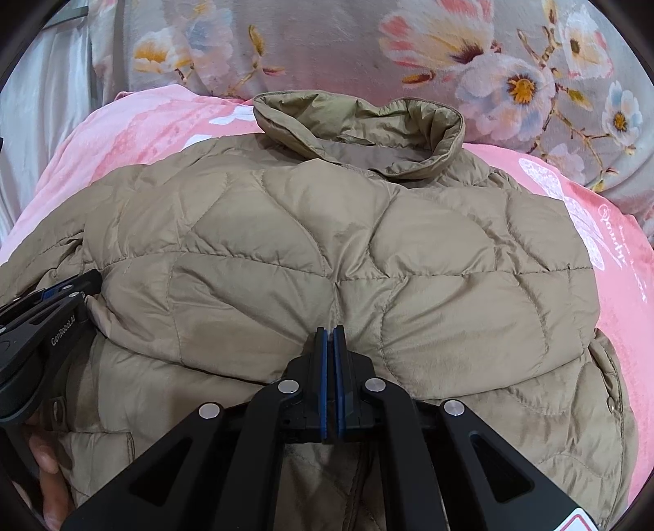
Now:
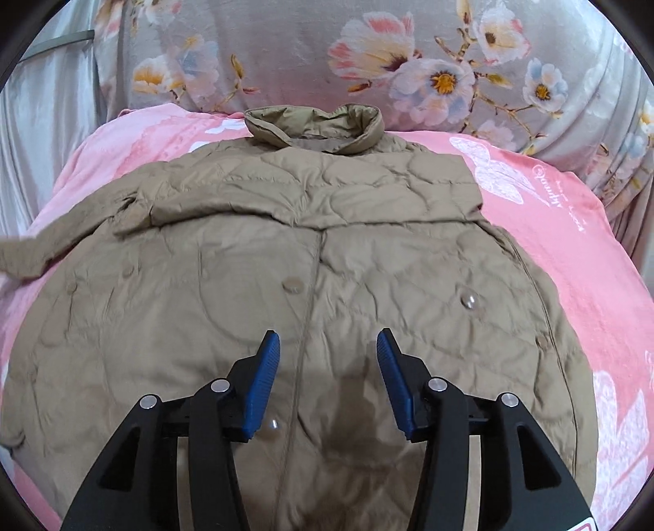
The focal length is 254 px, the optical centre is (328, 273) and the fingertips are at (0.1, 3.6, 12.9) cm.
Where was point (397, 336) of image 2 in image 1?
out of view
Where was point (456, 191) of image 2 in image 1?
[574, 287]
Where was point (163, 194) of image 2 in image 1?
[109, 251]
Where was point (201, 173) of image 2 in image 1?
[154, 217]
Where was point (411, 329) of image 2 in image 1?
out of view
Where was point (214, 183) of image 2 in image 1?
[169, 250]
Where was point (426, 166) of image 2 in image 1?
[533, 227]
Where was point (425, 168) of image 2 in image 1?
[533, 231]
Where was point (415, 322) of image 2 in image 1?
out of view
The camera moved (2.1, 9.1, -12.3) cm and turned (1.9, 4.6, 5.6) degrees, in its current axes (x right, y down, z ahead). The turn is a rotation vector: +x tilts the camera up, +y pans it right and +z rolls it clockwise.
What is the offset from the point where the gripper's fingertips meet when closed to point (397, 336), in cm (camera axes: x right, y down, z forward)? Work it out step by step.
Match in image 1: out of view, so can't triangulate
Estimated depth ~ 14.0 cm
Right of the camera ~ 4.0 cm
Down from the camera ~ 3.6 cm
Offset = (right, down, depth) - fingertips = (4.0, 3.6, 14.0) - (0.1, 3.6, 12.9) = (3.9, 0.0, 1.1) cm
Between the fingers? maybe
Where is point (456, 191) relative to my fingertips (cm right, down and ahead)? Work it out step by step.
Match in image 1: (574, 287)
Lens distortion: too large to triangulate
Estimated depth ~ 25.0 cm
Right of the camera ~ 14.5 cm
Down from the camera ~ -9.3 cm
Offset = (right, down, depth) - fingertips = (14.5, -9.3, 25.0) - (0.1, 3.6, 12.9) = (14.4, -12.9, 12.1) cm
Between the fingers? no
